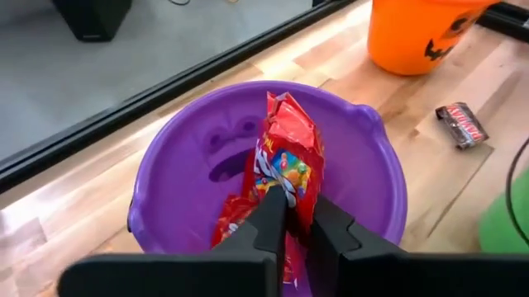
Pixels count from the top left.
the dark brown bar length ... 6 cm
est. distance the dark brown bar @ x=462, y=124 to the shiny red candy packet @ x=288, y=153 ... 34 cm
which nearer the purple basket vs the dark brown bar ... The purple basket
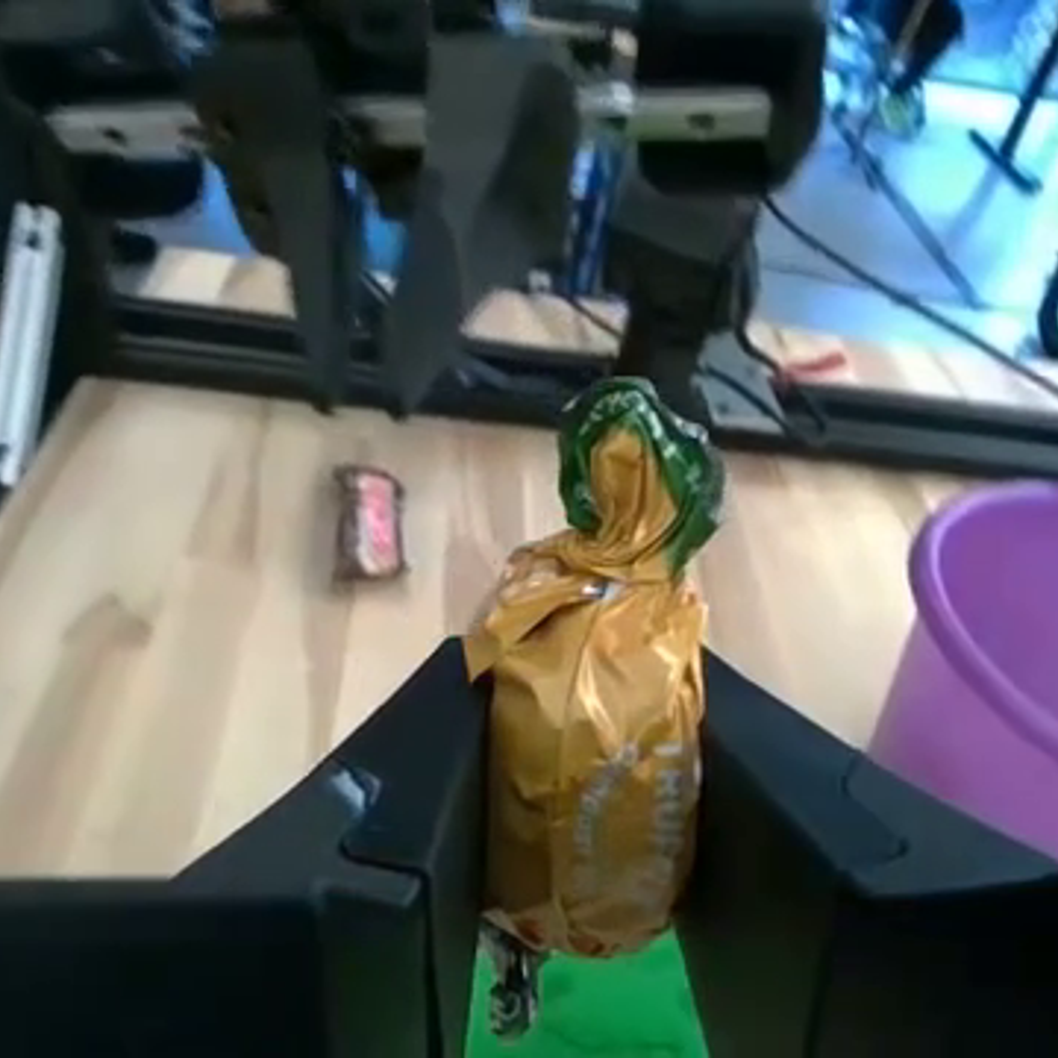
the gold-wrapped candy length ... 5 cm
